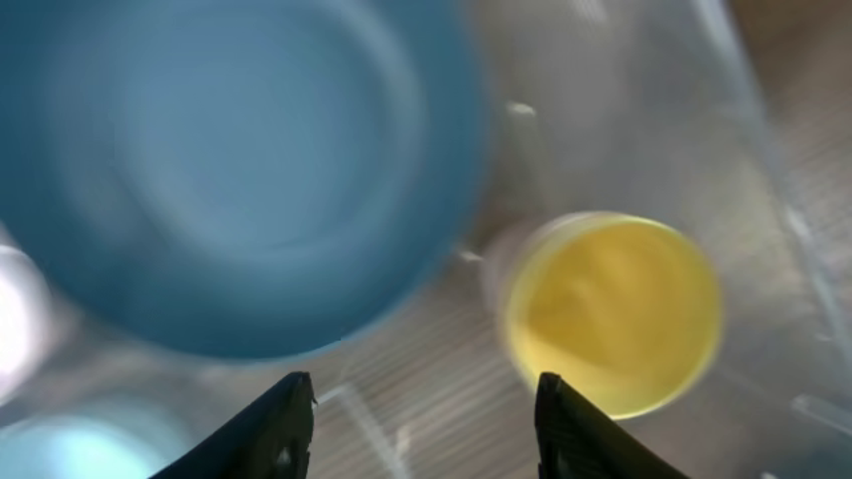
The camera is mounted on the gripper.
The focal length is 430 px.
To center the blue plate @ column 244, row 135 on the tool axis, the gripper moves 0.09 meters left and 0.02 meters up.
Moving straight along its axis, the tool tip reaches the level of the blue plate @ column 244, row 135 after 0.15 meters.
